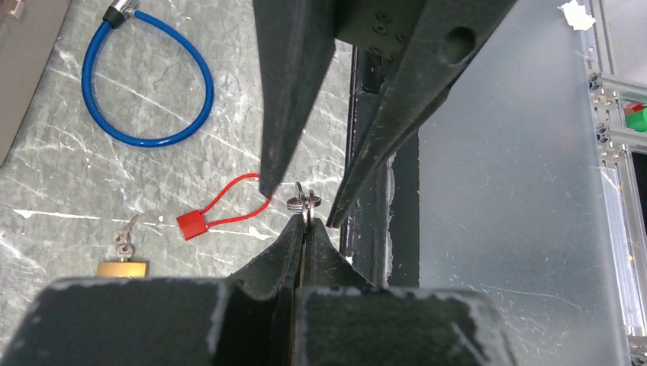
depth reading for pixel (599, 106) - 67 centimetres
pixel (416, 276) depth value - 50 centimetres
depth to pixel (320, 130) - 53 centimetres
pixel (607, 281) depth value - 58 centimetres
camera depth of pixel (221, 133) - 50 centimetres
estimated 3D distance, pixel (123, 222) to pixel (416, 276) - 42 centimetres
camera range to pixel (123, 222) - 44 centimetres
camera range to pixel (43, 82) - 46 centimetres
